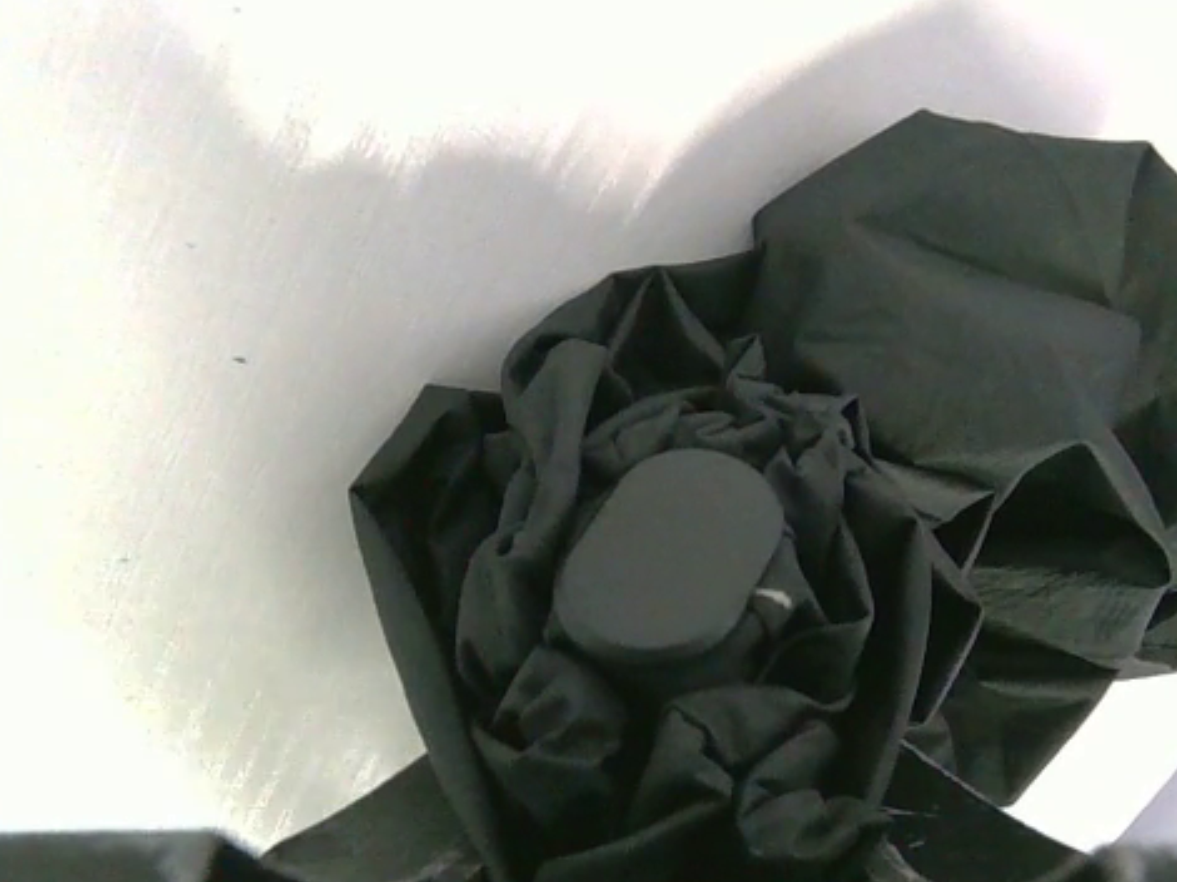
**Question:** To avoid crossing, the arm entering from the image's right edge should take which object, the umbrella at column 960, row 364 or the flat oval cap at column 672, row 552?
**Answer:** The umbrella

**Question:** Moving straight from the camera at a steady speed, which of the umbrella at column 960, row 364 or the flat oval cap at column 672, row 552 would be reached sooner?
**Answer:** The flat oval cap

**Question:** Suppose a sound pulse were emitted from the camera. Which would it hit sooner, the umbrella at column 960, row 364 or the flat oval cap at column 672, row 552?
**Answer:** The flat oval cap

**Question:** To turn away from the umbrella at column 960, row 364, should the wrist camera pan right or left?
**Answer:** Left

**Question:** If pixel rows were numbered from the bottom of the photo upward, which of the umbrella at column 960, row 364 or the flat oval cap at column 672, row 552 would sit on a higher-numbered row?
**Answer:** The umbrella

